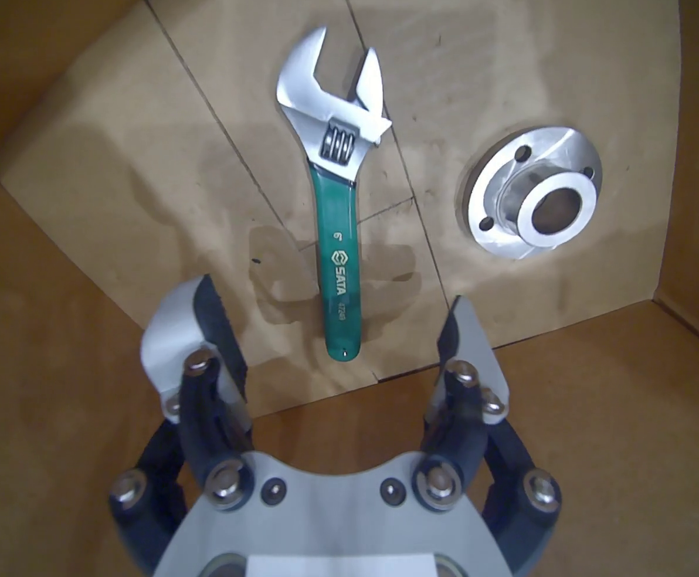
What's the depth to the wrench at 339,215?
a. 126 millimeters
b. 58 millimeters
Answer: a
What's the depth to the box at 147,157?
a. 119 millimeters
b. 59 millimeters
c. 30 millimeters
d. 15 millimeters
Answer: a
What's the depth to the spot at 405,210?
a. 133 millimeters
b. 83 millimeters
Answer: a
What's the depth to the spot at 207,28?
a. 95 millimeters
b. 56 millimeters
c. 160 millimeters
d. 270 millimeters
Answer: a
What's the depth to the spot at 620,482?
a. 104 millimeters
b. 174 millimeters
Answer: a
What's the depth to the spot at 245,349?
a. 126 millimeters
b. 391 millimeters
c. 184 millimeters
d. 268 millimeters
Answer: c
